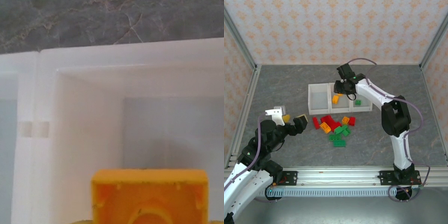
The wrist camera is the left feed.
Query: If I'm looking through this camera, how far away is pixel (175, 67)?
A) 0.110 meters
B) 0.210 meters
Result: A) 0.110 meters
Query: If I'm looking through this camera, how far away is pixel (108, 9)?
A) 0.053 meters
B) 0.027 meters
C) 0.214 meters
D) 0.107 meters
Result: C) 0.214 meters
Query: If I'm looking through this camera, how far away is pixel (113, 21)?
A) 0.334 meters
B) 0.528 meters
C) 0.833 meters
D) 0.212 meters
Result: D) 0.212 meters
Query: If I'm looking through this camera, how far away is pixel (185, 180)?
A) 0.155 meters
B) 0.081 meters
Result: B) 0.081 meters
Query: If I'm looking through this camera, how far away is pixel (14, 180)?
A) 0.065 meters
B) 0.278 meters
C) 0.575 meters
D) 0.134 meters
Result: D) 0.134 meters
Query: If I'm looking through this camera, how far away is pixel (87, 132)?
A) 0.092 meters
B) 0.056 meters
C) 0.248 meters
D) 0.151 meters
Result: D) 0.151 meters
